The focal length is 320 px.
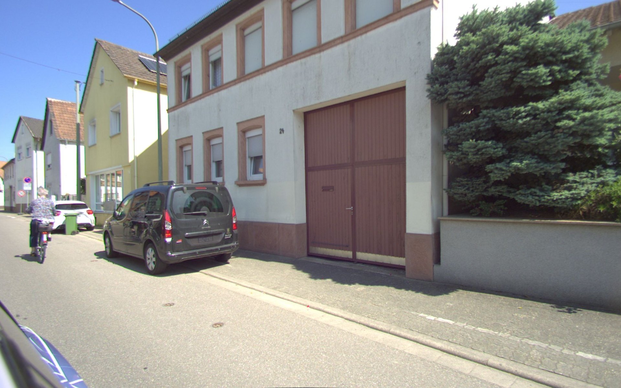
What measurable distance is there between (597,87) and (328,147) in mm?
4533

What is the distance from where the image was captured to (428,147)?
5.39m

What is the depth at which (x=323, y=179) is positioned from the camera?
24.4 ft

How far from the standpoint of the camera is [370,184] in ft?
21.6

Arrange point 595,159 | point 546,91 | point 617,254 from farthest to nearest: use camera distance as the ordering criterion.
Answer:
point 595,159
point 546,91
point 617,254

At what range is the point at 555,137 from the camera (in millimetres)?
4147

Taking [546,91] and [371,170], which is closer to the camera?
[546,91]

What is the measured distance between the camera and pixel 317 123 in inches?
296

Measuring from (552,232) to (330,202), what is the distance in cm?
406

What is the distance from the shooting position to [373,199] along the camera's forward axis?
6479mm

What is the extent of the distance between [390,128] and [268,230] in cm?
382

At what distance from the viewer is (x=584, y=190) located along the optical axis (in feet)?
13.8

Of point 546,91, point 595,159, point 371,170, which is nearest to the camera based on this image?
point 546,91

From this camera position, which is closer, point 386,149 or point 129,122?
point 386,149

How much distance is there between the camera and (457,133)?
4.98m

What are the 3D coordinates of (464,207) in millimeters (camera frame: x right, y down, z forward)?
(3059, 277, 6228)

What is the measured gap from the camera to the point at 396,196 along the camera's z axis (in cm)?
619

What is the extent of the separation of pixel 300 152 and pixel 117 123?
12787mm

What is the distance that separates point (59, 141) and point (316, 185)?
25.4 metres

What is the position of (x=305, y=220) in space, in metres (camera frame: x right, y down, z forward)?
(-0.01, 0.63, 7.71)

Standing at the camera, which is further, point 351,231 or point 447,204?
point 351,231

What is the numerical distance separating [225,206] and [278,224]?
1456 mm

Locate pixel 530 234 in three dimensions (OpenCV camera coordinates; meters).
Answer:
(3.09, 0.56, 4.43)
